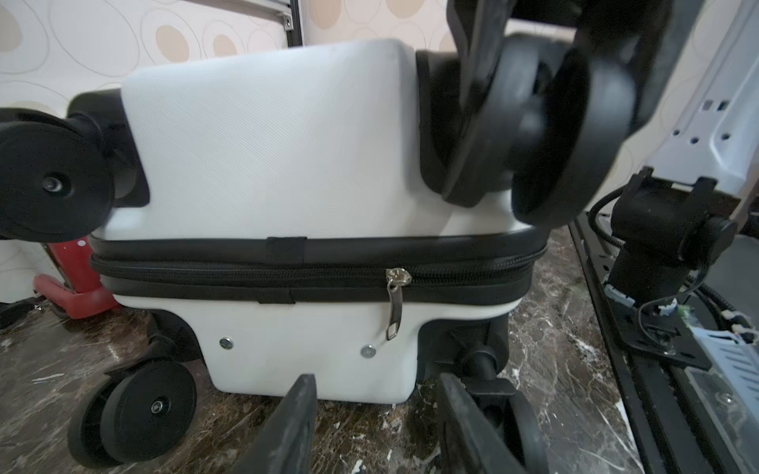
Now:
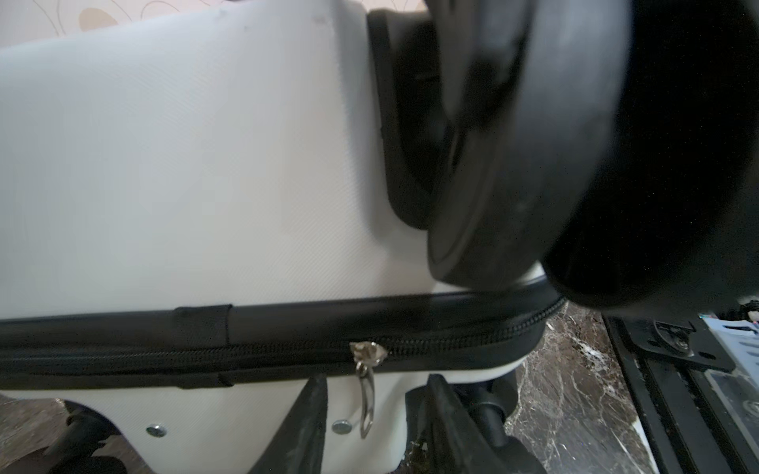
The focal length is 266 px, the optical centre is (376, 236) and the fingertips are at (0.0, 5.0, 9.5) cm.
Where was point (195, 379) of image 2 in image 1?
[271, 293]
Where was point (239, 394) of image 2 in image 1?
[297, 313]
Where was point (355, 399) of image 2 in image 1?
[382, 323]
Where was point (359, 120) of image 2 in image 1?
[407, 118]
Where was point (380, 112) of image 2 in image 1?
[420, 114]
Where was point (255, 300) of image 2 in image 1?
[321, 234]
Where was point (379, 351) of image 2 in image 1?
[406, 275]
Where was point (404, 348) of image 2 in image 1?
[423, 275]
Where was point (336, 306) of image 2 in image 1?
[377, 241]
